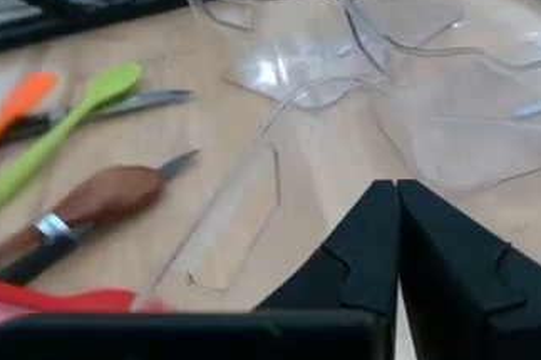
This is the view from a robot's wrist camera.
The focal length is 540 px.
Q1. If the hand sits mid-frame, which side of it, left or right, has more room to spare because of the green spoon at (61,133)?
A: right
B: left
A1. A

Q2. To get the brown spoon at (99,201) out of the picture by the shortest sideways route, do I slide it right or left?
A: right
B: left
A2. B

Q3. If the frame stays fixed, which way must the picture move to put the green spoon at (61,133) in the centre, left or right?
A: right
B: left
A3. A

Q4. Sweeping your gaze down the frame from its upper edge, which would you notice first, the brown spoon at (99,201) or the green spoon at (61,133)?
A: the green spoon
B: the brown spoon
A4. A

